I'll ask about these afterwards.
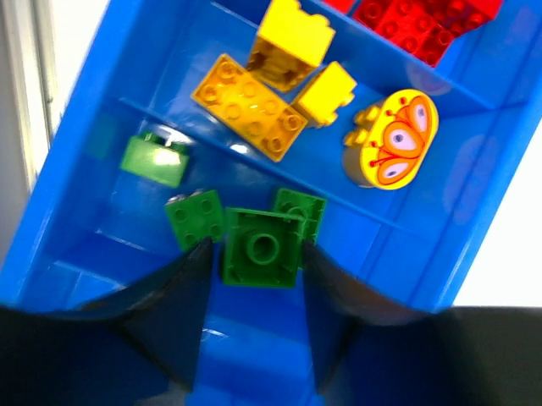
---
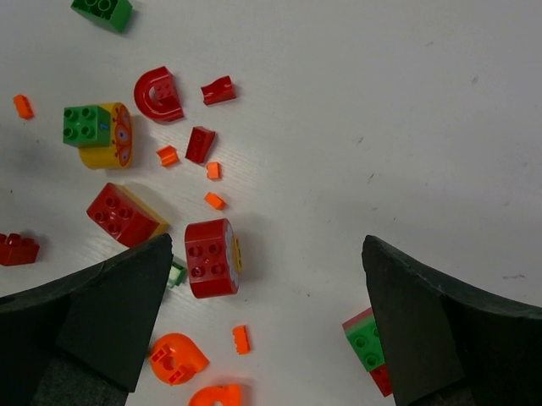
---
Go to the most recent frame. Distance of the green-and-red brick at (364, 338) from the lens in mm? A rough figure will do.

260

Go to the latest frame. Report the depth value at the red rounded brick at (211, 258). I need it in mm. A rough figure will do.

260

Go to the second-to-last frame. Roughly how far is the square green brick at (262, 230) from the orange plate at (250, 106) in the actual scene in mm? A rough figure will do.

81

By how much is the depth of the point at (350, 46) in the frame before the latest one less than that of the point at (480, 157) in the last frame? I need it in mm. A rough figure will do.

116

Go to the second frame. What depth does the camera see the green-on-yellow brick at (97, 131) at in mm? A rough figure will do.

280

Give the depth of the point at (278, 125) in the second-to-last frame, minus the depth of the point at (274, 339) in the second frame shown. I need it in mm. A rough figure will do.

-103

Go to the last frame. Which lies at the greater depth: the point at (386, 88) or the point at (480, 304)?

point at (386, 88)

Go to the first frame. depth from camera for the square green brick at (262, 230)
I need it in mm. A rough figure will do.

155

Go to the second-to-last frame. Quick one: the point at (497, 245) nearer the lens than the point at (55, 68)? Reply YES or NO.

NO

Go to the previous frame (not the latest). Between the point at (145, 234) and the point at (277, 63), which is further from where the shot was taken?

point at (145, 234)

